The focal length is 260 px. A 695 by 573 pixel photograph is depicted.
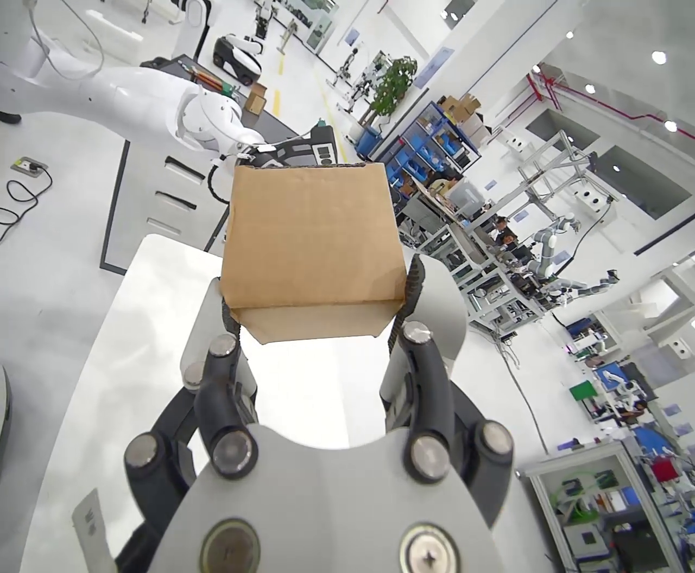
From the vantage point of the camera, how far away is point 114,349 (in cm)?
49.0

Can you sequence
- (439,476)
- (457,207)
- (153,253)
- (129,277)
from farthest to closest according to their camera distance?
(457,207), (153,253), (129,277), (439,476)

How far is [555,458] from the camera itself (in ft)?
7.20

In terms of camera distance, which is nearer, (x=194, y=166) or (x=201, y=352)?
(x=201, y=352)

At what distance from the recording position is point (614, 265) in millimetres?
4121

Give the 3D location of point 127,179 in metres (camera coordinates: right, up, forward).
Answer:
(-0.737, 0.357, 0.892)

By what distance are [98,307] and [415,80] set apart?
5.70 metres

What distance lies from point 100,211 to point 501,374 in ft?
14.63

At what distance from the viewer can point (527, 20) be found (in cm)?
347.7

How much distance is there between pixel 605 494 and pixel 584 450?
14.19 inches

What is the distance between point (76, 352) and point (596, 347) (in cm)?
873.8

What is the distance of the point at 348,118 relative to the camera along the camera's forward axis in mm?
5461

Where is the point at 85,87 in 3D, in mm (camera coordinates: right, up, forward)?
(-371, 286, 352)

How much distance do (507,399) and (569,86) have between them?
6.72 metres

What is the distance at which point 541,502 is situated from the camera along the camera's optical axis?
2095 millimetres

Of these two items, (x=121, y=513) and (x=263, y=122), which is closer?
(x=121, y=513)

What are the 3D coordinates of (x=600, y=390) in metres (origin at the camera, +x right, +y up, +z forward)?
(5.805, -2.419, 5.330)

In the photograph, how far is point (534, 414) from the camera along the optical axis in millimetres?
3418

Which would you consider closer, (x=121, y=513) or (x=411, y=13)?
(x=121, y=513)

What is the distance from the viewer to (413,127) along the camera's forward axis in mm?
4695

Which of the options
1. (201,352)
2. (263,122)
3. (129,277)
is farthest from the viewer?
(263,122)

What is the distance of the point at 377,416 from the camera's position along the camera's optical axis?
5.588ft

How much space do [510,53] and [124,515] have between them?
6120mm
